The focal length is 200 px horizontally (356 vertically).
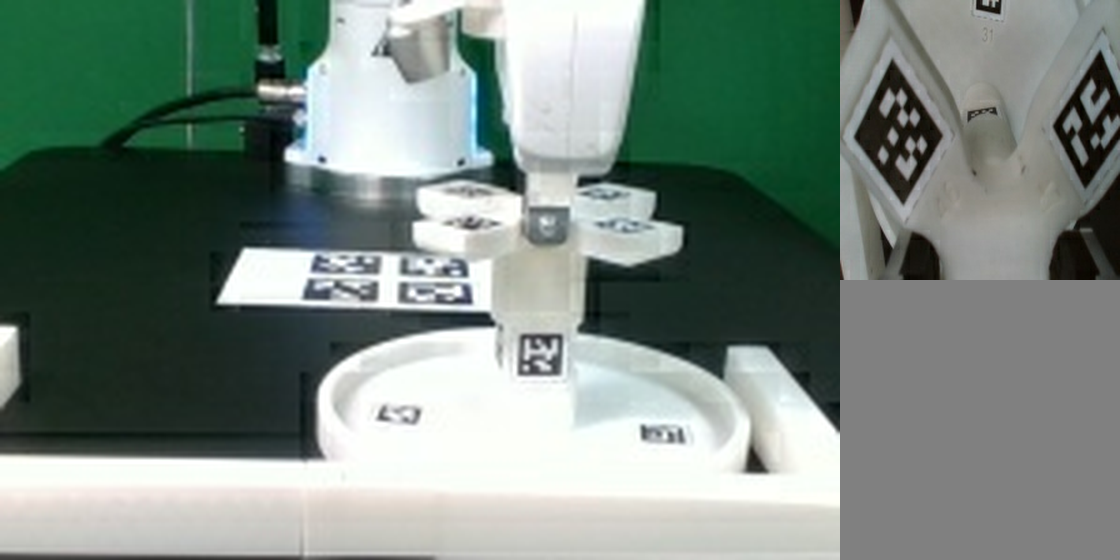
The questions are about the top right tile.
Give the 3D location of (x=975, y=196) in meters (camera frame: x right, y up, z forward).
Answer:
(-0.002, -0.012, 0.069)

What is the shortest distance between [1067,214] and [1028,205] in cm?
1.5

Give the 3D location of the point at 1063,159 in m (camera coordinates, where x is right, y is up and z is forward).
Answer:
(0.028, -0.004, 0.069)

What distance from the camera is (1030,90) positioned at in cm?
17.3

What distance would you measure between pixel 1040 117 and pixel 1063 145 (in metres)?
0.010

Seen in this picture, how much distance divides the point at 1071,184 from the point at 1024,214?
0.059 ft

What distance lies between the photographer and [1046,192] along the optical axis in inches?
2.78

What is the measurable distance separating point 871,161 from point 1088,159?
73mm

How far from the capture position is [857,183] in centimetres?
15.9

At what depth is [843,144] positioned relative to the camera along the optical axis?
0.062m

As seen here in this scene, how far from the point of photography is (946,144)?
6.5 centimetres

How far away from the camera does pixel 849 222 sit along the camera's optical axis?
161 mm

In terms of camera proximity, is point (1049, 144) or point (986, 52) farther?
point (986, 52)

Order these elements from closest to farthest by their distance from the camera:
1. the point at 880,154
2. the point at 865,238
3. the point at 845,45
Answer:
1. the point at 880,154
2. the point at 845,45
3. the point at 865,238

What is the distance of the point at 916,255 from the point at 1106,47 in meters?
0.074

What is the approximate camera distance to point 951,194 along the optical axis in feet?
0.219

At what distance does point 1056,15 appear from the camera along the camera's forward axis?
0.530ft

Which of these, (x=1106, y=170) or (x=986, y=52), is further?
(x=986, y=52)

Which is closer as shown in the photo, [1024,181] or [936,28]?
[1024,181]

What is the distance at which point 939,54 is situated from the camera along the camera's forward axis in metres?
0.162

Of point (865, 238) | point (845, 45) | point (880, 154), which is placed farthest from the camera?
point (865, 238)

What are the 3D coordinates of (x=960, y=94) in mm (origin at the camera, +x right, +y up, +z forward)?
(-18, 21, 170)

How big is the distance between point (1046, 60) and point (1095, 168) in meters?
0.108
